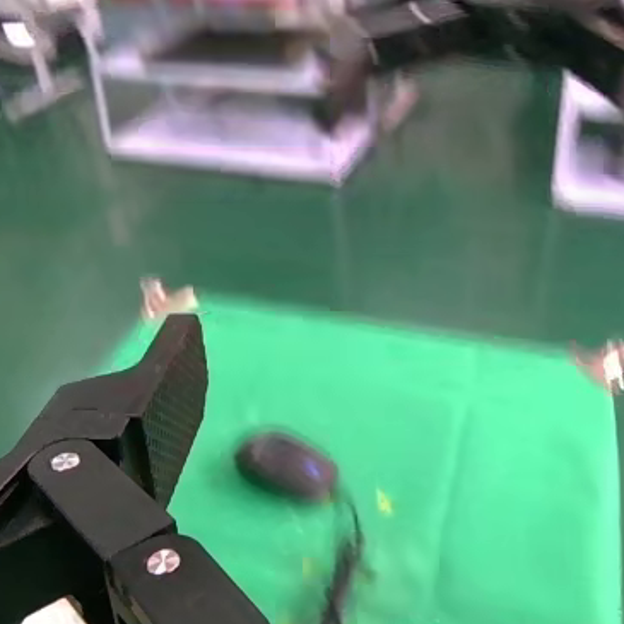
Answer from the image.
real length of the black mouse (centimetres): 9.6
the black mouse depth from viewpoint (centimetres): 67.7
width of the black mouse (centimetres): 5.2
